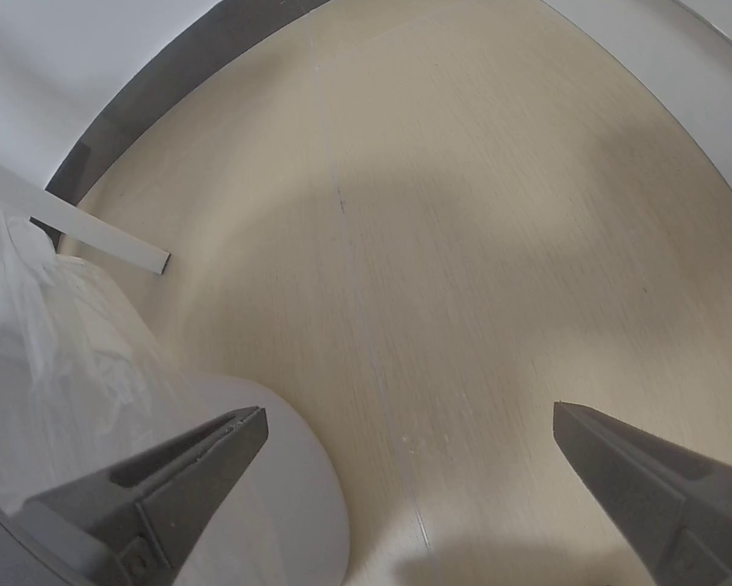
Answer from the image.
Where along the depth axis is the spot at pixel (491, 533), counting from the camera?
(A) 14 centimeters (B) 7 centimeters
A

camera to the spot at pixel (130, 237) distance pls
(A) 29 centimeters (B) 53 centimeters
A

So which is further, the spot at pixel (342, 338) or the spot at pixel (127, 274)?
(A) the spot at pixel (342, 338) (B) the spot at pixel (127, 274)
B

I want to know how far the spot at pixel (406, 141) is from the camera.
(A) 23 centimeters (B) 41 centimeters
A

